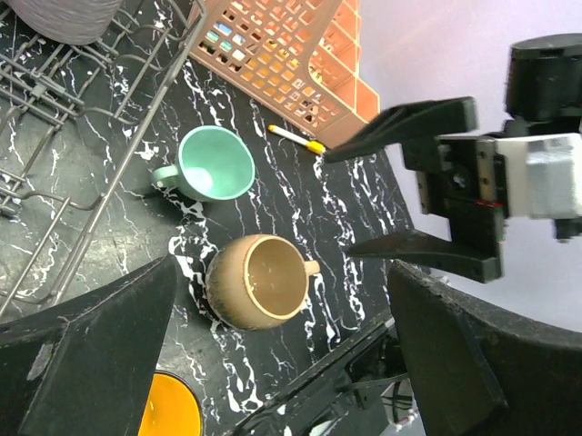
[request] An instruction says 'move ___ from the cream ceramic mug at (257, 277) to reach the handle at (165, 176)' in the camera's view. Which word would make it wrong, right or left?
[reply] Right.
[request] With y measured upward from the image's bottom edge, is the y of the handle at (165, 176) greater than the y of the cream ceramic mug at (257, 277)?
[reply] Yes.
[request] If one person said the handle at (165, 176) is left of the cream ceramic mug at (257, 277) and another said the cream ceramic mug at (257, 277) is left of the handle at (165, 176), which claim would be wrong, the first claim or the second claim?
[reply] The second claim.
